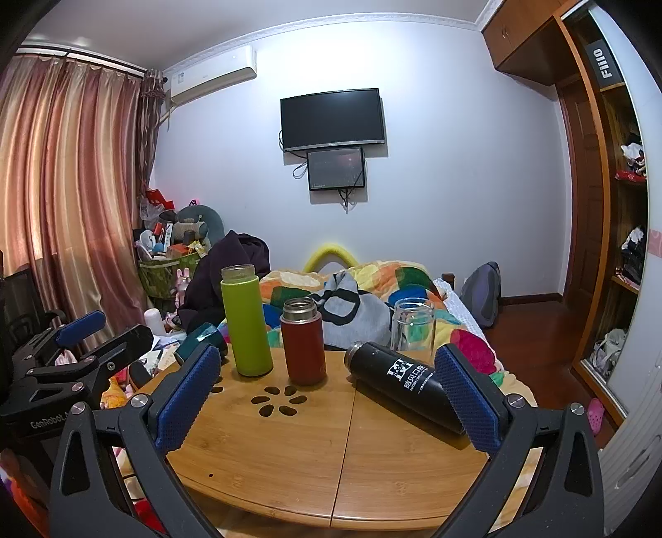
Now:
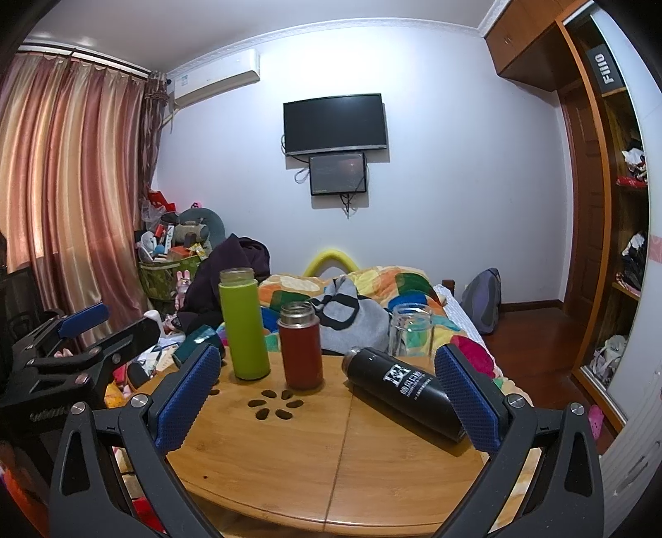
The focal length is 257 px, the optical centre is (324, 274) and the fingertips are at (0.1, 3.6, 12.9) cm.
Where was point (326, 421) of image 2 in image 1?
[329, 416]
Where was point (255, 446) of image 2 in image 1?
[259, 443]
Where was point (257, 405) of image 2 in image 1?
[261, 401]
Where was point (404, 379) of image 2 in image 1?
[407, 373]
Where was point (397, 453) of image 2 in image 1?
[400, 447]
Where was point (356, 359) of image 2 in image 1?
[359, 353]
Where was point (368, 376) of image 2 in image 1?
[371, 371]
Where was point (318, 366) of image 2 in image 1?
[321, 362]
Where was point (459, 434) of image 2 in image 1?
[462, 427]
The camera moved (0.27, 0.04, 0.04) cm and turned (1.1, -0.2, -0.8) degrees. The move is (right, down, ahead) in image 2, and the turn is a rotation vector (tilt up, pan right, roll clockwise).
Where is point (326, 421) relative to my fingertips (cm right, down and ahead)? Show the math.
In image 1: (329, 416)
Lens distortion: too large to triangulate
Depth by eye ≈ 29.4 cm
Right of the camera ≈ 0.2 cm
Down from the camera ≈ 19.1 cm
Offset = (right, down, depth) - fingertips = (0.2, 19.1, 29.4) - (0.1, 3.6, 12.9) = (0.1, 15.5, 16.5) cm
Would the fingertips close on that exact spot? no
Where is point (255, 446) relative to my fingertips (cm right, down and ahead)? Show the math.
In image 1: (259, 443)
Lens distortion: too large to triangulate
Depth by eye ≈ 24.8 cm
Right of the camera ≈ -8.3 cm
Down from the camera ≈ 20.5 cm
Offset = (right, down, depth) - fingertips = (-8.3, 20.5, 24.8) - (0.1, 3.6, 12.9) = (-8.4, 16.9, 11.9) cm
Would the fingertips close on that exact spot? no
